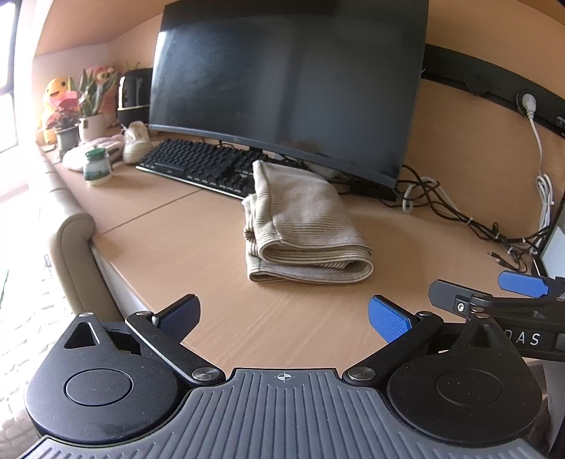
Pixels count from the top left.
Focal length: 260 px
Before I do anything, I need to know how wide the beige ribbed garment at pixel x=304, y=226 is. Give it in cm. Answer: Approx. 15 cm
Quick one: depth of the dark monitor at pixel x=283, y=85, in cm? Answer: Approx. 46 cm
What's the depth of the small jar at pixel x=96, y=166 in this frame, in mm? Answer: Approx. 581 mm
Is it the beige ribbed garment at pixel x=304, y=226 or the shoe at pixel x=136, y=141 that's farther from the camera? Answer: The shoe
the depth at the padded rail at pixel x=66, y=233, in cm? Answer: Approx. 35 cm
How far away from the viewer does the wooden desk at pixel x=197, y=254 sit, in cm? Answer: Approx. 38 cm
